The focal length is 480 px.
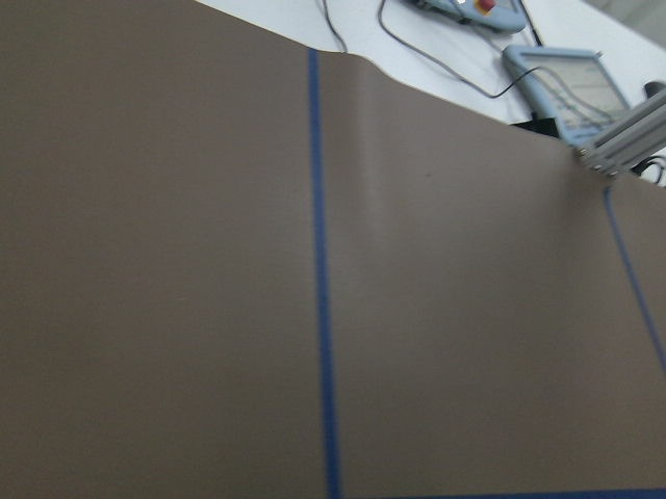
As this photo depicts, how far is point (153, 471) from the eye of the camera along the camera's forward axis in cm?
25.9

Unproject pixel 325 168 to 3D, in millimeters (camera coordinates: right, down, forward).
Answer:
(-7, -71, 409)

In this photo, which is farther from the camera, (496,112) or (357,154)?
(496,112)

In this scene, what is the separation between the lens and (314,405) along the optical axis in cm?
31.7

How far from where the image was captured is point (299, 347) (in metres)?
0.329

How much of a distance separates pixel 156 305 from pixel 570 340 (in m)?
0.374

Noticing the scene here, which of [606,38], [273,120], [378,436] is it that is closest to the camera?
[378,436]

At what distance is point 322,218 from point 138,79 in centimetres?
17.2

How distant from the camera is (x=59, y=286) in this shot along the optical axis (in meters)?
0.277

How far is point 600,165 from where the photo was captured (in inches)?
23.55

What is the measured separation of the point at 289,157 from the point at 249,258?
10.2 cm

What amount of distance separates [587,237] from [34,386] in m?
0.539

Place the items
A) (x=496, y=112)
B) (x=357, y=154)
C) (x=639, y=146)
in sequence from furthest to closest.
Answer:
(x=496, y=112), (x=639, y=146), (x=357, y=154)

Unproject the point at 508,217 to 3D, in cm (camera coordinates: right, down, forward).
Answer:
(17.9, -3.5, 49.6)

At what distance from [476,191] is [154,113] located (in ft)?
1.015

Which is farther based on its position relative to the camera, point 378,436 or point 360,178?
point 360,178

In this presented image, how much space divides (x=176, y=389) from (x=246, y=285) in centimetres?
8.2

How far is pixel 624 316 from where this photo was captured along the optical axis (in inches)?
20.26

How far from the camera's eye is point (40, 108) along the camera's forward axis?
1.038 feet

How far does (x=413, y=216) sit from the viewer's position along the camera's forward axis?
1.422ft

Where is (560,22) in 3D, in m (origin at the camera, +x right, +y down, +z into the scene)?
(0.498, -0.505, 1.058)

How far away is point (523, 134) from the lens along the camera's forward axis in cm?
57.7

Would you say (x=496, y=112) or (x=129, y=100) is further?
(x=496, y=112)
